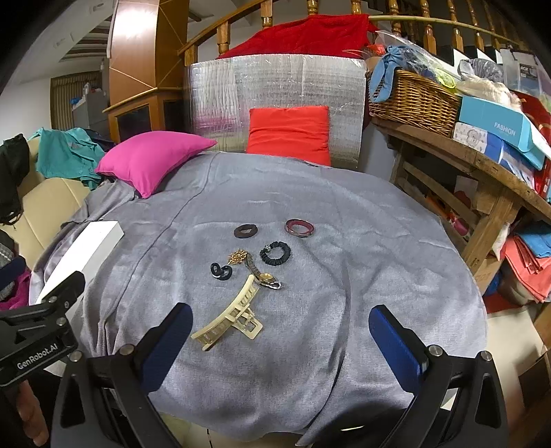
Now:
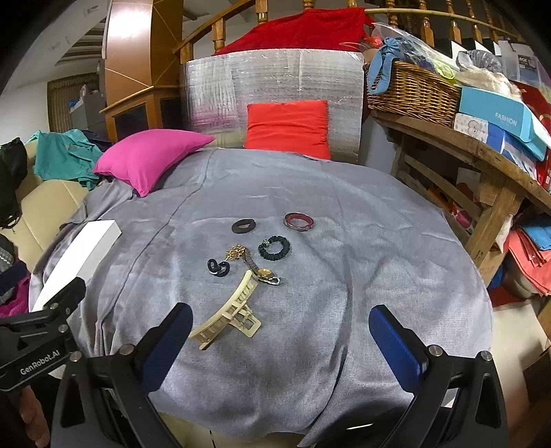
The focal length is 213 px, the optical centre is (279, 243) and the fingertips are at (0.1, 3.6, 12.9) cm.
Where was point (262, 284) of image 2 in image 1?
[264, 288]
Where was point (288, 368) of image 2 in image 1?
[288, 369]
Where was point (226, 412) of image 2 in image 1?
[226, 412]
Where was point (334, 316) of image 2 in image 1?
[333, 320]
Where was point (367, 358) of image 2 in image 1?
[364, 360]
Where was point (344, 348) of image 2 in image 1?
[342, 350]
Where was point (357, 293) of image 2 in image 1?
[355, 298]
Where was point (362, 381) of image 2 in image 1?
[359, 382]
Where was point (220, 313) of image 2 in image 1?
[223, 315]
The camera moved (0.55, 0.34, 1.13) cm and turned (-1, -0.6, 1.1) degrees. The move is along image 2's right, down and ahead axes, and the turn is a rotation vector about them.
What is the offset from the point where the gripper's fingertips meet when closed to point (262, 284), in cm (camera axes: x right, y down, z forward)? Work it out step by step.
Same point in image 1: (264, 288)
Lens distortion: small
Corrected for the turn = (264, 288) rotated by (1, 0.6, -1.1) degrees = (267, 284)
Shift in x = 267 - 262 = 5 px, too small to triangulate
Depth by eye: about 31.4 cm
Right of the camera = (x - centre x) * depth / focal length = (262 - 279) * 31.4 / 213 = -2.5 cm
Down from the camera = (y - centre y) * depth / focal length = (284 - 243) * 31.4 / 213 = 6.0 cm
Offset = (right, down, depth) - fingertips = (-2.5, 6.0, 31.4) - (0.1, 3.6, 12.9) = (-2.6, 2.4, 18.5) cm
Between the fingers? no
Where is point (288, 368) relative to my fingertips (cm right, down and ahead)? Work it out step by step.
Same point in image 1: (288, 369)
Lens distortion: too large to triangulate
Depth by eye: about 21.5 cm
Right of the camera: about 1.0 cm
Down from the camera: about 14.5 cm
Offset = (right, down, depth) - fingertips = (1.0, 14.5, 21.5) - (0.1, 3.6, 12.9) = (0.9, 10.9, 8.6) cm
Between the fingers? no
